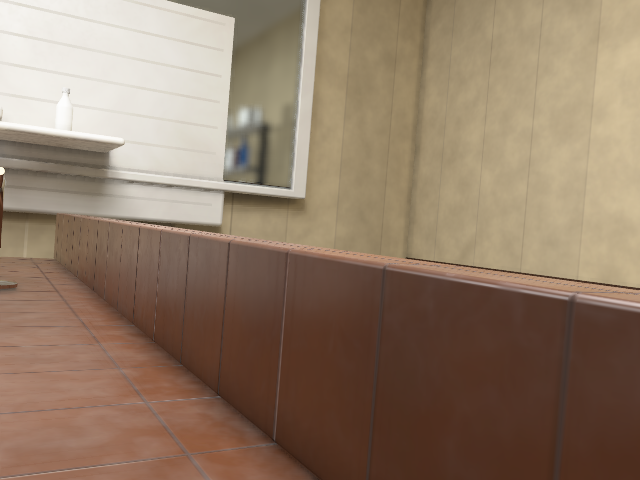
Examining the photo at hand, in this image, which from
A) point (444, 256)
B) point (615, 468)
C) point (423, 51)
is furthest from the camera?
point (423, 51)

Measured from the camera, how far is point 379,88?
3295 mm

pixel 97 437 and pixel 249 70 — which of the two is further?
pixel 249 70

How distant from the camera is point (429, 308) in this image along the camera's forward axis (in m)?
0.37

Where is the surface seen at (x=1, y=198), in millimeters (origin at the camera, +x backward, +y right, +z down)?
(-1383, -743, -97)

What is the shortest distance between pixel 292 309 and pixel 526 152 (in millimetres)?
2448

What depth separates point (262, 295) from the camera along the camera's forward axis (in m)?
0.58

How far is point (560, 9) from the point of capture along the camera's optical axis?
8.548 ft

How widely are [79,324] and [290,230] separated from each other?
2.06m

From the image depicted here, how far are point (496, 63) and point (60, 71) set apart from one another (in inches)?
78.77

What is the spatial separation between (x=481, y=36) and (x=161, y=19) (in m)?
1.58

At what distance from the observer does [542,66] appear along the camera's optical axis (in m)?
2.67

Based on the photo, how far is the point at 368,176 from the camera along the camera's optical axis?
3.29m

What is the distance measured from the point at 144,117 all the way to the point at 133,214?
428mm

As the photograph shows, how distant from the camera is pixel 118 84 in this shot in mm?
2543

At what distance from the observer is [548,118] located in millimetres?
2628

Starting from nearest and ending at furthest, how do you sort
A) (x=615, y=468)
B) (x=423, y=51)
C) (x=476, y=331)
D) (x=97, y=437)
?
(x=615, y=468) → (x=476, y=331) → (x=97, y=437) → (x=423, y=51)

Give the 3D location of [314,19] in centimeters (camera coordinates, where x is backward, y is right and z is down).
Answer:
(-296.3, -2.7, -110.1)

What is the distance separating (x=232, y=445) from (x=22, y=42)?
234.2 centimetres

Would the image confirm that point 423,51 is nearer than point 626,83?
No

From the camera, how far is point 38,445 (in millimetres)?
499

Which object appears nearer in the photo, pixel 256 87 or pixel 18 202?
pixel 18 202

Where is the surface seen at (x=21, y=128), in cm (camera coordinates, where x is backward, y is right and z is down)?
(-205.3, -103.3, -38.6)
